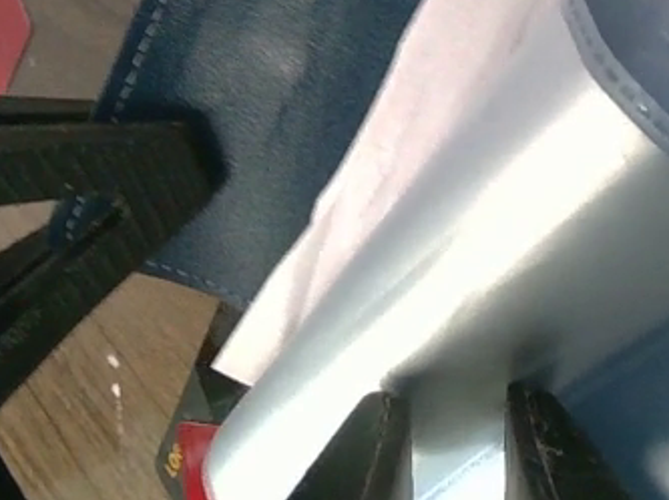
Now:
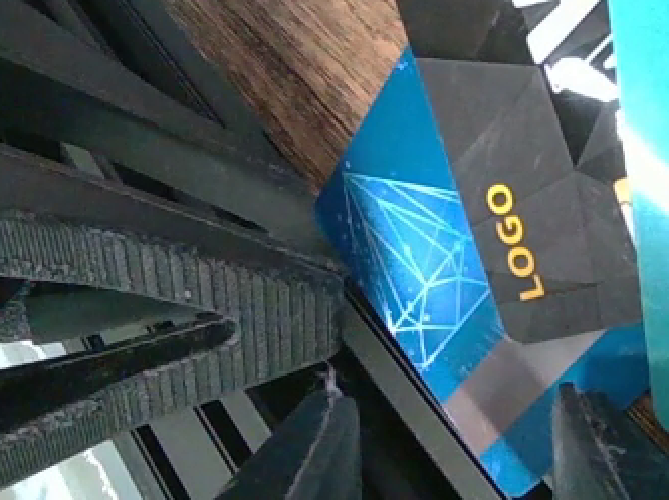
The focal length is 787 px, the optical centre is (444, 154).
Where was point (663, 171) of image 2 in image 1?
out of view
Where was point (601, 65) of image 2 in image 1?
out of view
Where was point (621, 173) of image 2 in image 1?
out of view
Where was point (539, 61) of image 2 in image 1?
out of view
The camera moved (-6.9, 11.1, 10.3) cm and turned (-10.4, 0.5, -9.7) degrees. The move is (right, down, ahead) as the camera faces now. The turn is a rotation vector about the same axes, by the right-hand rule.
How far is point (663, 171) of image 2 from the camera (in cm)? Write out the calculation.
Match in image 1: out of view, so can't triangulate
Depth by eye ~ 8.5 cm
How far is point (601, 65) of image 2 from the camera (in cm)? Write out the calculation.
Match in image 1: out of view, so can't triangulate
Depth by eye ~ 8.8 cm
